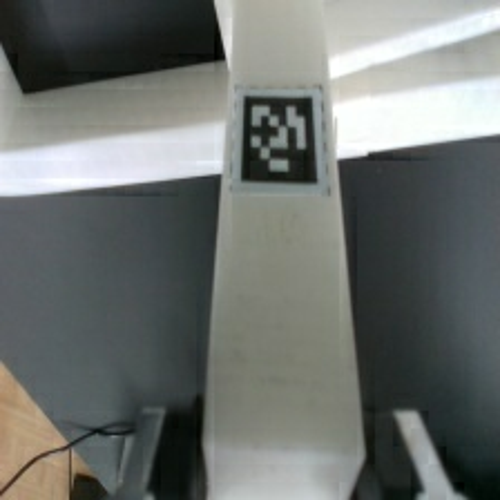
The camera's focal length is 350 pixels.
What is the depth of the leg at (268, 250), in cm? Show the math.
Actual span ≈ 2.9 cm
Edges: (217, 250), (344, 250)
Apparent span = 344 - 217 = 127 px
Depth = focal length * actual span / apparent span = 350 * 2.9 / 127 = 8.0 cm
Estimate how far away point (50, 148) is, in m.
0.198
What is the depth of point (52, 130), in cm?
20.2
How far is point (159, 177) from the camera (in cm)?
20.1
